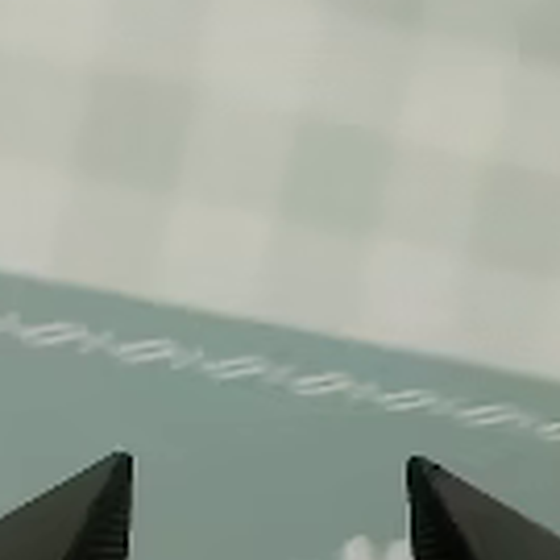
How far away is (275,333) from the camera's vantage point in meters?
0.382

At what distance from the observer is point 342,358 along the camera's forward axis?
0.387 m

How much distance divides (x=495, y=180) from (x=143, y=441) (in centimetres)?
17.2

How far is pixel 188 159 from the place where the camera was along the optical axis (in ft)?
1.242

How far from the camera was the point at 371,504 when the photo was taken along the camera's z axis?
0.387 m

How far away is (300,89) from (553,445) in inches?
6.89

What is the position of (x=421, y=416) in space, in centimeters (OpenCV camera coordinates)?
(5.6, 5.4, 39.2)

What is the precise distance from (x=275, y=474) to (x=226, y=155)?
124 mm

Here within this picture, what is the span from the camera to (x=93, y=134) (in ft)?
1.222

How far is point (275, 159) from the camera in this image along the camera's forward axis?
38.4 cm

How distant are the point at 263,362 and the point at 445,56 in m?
0.140

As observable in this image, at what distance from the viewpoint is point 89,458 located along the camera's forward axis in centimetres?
36.8

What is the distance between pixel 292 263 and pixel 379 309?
0.127ft

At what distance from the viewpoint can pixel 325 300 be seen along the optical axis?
0.386m

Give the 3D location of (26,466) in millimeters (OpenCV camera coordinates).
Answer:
(-93, 69, 364)

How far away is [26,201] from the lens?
36.8cm

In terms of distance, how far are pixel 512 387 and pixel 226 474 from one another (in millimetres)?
120

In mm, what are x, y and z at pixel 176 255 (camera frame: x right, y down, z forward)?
(-39, -9, 376)
